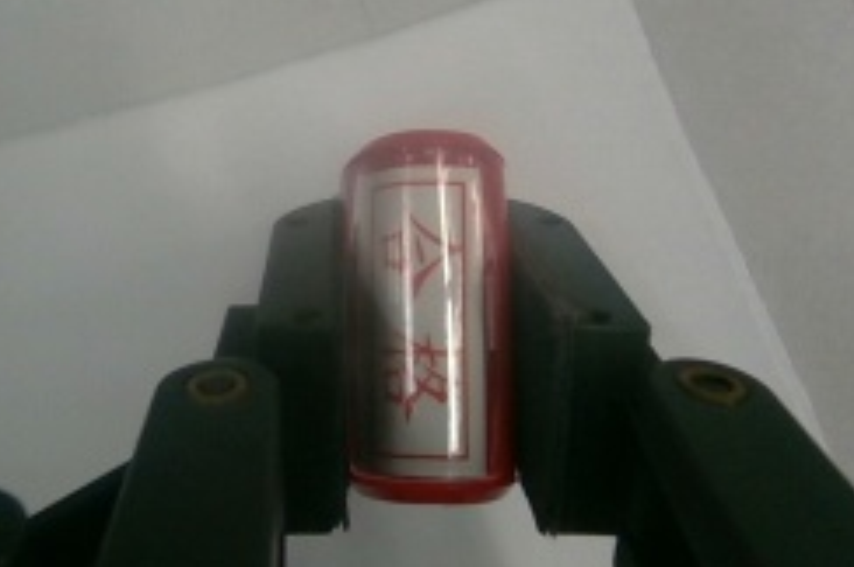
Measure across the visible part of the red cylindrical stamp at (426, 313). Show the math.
True span ~ 4.3 cm
Endpoints: (424, 131), (430, 502)
Span in pixels = sqrt((430 - 424)**2 + (502 - 131)**2) = 371 px
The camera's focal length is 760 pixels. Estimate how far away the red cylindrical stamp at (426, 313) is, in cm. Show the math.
Distance = focal length * true span / span in pixels = 760 * 4.3 / 371 = 8.8 cm
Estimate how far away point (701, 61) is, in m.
0.142
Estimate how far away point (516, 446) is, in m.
0.087
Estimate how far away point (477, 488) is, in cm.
8.4
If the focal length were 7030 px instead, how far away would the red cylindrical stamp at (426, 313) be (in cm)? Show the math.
Distance = focal length * true span / span in pixels = 7030 * 4.3 / 371 = 81.5 cm
